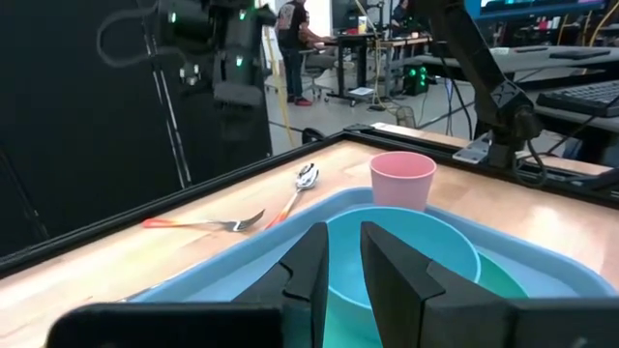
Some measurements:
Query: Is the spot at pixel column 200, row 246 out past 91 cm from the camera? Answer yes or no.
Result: no
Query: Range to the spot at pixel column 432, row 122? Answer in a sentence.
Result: I'd say 349.6 cm.
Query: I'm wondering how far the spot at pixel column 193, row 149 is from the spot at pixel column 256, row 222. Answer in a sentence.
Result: That's roughly 189.6 cm.
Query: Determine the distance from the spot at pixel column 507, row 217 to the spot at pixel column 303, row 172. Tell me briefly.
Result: Looks like 34.5 cm.
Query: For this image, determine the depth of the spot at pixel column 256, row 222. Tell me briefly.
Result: Roughly 49.5 cm.
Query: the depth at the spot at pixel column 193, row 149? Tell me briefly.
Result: Around 221.6 cm.
